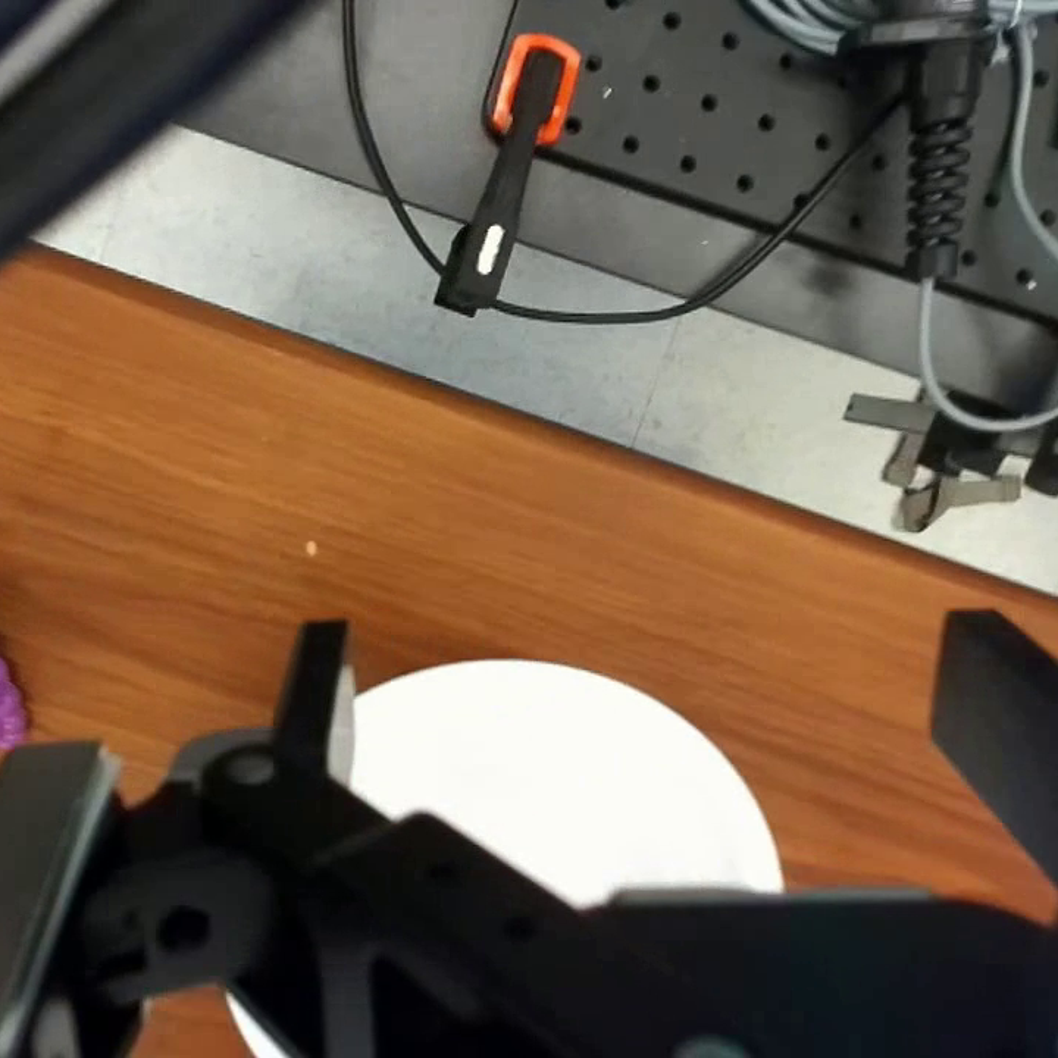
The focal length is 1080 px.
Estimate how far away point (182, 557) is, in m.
0.431
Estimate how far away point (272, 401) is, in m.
0.420
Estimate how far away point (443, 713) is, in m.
0.395
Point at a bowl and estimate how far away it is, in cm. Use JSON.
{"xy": [550, 763], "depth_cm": 43.4}
